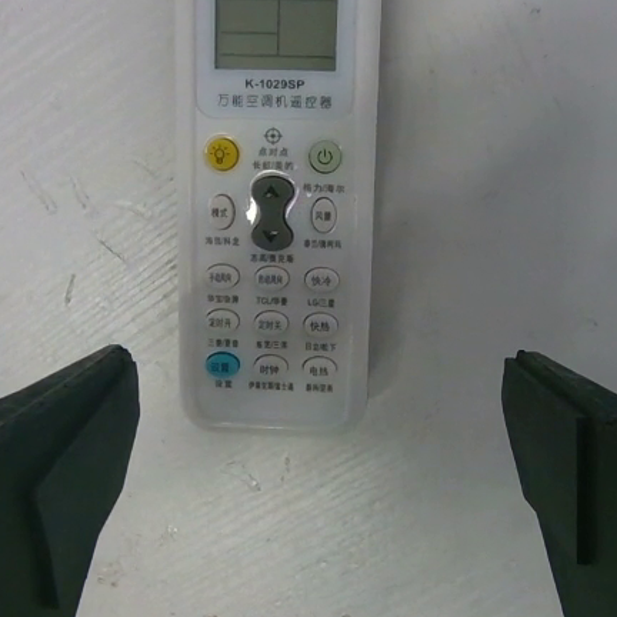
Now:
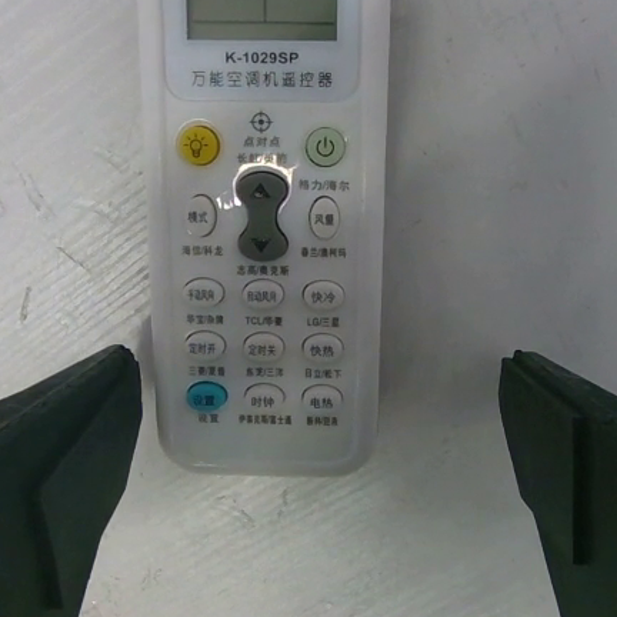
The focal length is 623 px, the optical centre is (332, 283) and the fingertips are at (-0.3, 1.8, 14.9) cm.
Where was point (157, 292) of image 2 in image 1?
[183, 277]
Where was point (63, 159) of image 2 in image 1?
[107, 166]
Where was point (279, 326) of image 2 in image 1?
[284, 306]
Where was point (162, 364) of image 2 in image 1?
[185, 337]
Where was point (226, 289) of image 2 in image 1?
[241, 273]
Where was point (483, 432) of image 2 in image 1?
[463, 405]
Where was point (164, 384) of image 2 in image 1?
[187, 354]
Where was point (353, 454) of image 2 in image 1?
[345, 418]
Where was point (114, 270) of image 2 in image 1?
[147, 261]
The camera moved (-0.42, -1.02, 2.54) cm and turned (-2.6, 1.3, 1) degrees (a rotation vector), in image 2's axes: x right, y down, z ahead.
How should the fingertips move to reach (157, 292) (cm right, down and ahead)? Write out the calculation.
Same point in image 1: (183, 277)
Lens distortion: small
With the camera's turn undone = (183, 277) rotated by (2.6, -1.3, -1) degrees = (167, 251)
Shift in y = 251 − 292 = -41 px
Pixels from centre = 251 − 283 = -32 px
Depth = (focal length × move down − pixels from centre × move ahead) ÷ shift = (623 × (-1.02) − (-32) × 2.54) ÷ (-41) = (-635.46 − (-81.28)) ÷ (-41) = -554.18 ÷ (-41) = 13.5 cm
Right of the camera = (x − centre x) × depth ÷ focal length = (157 − 332) × 13.5 ÷ 623 = -3.8 cm
Down from the camera = (y − centre y) × depth ÷ focal length = (292 − 283) × 13.5 ÷ 623 = 0.2 cm
From the fingertips = (right, down, depth) − fingertips = (-3.8, 0.2, 13.5) − (-0.3, 1.8, 14.9) = (-3.5, -1.6, -1.4) cm
Would closing now pinch that exact spot? no
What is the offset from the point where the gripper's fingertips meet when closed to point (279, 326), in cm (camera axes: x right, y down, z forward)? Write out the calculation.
Same point in image 1: (284, 306)
Lens distortion: small
With the camera's turn undone = (284, 306) rotated by (2.6, -1.3, -1) degrees = (270, 279)
Shift in y = 279 − 326 = -47 px
Pixels from centre = 279 − 283 = -4 px
Depth = (focal length × move down − pixels from centre × move ahead) ÷ shift = (623 × (-1.02) − (-4) × 2.54) ÷ (-47) = (-635.46 − (-10.16)) ÷ (-47) = -625.3 ÷ (-47) = 13.3 cm
Right of the camera = (x − centre x) × depth ÷ focal length = (279 − 332) × 13.3 ÷ 623 = -1.1 cm
Down from the camera = (y − centre y) × depth ÷ focal length = (326 − 283) × 13.3 ÷ 623 = 0.9 cm
From the fingertips = (right, down, depth) − fingertips = (-1.1, 0.9, 13.3) − (-0.3, 1.8, 14.9) = (-0.8, -0.9, -1.6) cm
Would closing now pinch that exact spot? no
